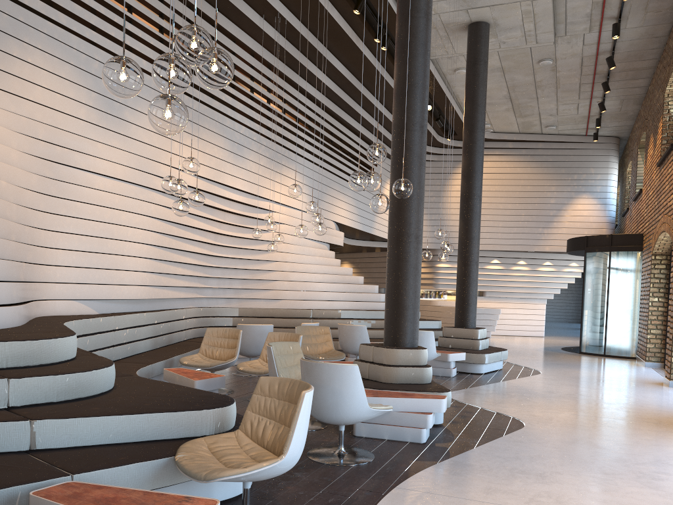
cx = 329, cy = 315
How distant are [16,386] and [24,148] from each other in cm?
339

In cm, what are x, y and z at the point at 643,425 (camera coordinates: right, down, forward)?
(325, 114, 602)

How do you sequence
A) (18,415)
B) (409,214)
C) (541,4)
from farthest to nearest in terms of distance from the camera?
(541,4) > (409,214) > (18,415)

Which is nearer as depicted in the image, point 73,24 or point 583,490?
point 583,490

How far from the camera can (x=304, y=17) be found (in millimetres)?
9562

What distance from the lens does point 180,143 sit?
314 inches

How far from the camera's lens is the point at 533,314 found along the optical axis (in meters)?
19.6

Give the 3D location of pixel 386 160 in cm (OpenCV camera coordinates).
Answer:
(166, -450, 1688)

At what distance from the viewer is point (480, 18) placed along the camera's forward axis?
9895 millimetres

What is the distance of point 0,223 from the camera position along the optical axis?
493cm

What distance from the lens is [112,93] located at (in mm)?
2439

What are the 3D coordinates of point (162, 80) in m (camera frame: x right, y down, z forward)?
(-0.70, -0.98, 2.42)

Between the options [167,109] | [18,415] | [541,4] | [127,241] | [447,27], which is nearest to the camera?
[167,109]

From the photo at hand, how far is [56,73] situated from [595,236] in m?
11.6

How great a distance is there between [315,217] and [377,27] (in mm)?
5078

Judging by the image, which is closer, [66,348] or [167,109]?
[167,109]

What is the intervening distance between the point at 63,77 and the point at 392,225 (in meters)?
3.82

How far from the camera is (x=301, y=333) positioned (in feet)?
27.3

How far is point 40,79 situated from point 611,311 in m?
12.0

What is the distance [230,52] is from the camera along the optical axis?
9156 mm

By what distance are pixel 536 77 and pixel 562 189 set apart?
5.39 meters

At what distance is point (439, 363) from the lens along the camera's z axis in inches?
361
